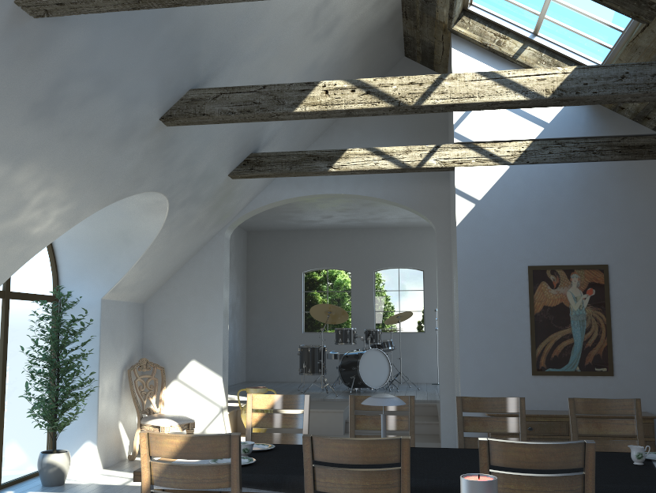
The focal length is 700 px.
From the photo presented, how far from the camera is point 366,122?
28.0ft

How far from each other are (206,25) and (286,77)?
67.2 inches

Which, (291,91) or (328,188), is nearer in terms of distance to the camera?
(291,91)

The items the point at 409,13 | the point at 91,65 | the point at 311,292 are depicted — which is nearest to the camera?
the point at 91,65

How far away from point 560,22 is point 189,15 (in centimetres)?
360

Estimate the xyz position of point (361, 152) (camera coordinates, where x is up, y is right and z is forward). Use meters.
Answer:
(0.96, 0.34, 7.21)

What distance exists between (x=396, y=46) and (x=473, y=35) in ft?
4.01

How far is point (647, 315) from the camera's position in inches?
262

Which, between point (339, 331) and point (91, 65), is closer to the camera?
point (91, 65)

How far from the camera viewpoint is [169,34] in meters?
4.67

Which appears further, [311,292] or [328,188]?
[311,292]

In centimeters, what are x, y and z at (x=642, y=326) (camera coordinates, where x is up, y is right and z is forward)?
(-75, 295, 664)

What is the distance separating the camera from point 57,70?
4120 millimetres

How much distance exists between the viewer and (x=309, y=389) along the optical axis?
1168 centimetres

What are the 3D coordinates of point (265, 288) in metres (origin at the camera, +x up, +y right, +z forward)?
(-0.83, -1.23, 13.73)

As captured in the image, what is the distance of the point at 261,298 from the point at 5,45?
1026 centimetres

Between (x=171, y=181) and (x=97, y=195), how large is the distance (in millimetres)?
946

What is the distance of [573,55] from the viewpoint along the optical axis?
22.6ft

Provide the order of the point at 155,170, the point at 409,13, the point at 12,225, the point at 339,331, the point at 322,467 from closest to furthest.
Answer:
the point at 322,467 < the point at 12,225 < the point at 155,170 < the point at 409,13 < the point at 339,331

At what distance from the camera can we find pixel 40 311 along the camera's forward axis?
7.23m

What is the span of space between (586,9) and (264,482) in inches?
191

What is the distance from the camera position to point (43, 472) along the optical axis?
6528 millimetres

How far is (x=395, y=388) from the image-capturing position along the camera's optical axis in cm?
1185
